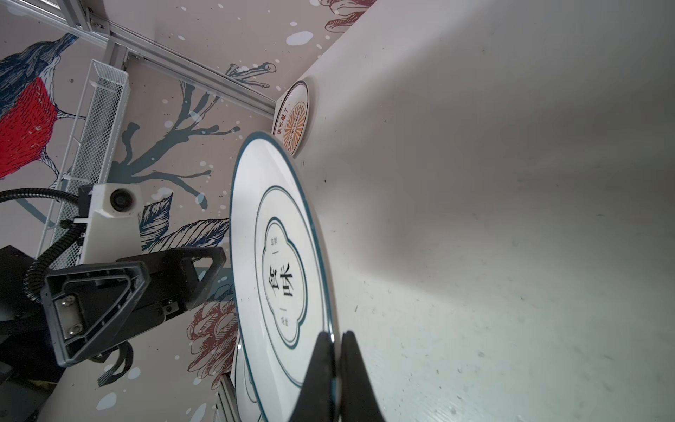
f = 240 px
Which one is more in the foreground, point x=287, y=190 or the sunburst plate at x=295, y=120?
point x=287, y=190
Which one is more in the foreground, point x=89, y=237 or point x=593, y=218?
point x=593, y=218
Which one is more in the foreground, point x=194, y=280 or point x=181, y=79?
point x=194, y=280
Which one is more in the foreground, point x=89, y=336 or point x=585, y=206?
point x=585, y=206
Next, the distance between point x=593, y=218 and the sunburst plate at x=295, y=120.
48.9 centimetres
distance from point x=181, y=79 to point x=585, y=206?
78.0 centimetres
